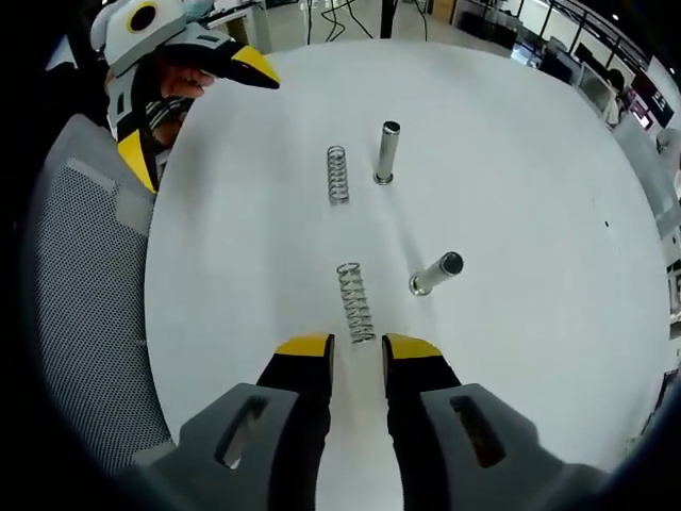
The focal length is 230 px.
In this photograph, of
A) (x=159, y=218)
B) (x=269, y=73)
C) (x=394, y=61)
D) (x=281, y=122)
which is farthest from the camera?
(x=394, y=61)

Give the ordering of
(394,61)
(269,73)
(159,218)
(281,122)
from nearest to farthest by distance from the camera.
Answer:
(269,73) → (159,218) → (281,122) → (394,61)

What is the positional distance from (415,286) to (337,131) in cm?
17.1

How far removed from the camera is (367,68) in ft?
0.92

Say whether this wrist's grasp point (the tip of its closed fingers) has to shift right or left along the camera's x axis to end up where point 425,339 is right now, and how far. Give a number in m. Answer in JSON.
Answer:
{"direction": "right", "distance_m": 0.046}

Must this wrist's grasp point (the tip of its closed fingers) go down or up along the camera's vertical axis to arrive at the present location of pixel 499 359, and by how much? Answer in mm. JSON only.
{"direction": "down", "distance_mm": 22}

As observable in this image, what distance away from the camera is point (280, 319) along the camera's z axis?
5.50 inches

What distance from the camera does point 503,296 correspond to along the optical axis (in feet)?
0.47

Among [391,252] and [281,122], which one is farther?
[281,122]

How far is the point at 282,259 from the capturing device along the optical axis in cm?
15.8

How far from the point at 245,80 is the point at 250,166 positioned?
9.0 cm

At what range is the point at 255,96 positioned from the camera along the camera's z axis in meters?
0.26

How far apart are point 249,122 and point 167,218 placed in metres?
0.15

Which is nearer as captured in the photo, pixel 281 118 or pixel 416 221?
pixel 416 221

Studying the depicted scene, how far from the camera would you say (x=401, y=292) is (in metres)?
0.15

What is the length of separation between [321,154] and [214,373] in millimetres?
205

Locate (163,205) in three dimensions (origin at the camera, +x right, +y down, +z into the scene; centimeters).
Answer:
(-20.1, -4.4, 18.2)

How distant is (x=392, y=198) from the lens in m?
0.18

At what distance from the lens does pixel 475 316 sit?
13.9 centimetres

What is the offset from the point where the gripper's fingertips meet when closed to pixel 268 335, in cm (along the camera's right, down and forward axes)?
(-5.7, -0.2, 0.9)

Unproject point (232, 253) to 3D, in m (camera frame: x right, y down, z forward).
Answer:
(-0.090, 0.006, 0.159)

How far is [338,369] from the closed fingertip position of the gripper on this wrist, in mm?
19

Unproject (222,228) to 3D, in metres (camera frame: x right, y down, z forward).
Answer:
(-0.105, -0.015, 0.168)

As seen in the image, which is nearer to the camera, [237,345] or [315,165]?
[237,345]

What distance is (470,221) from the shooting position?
17.1cm

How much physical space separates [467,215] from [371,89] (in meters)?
0.21

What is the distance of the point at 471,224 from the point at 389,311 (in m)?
0.10
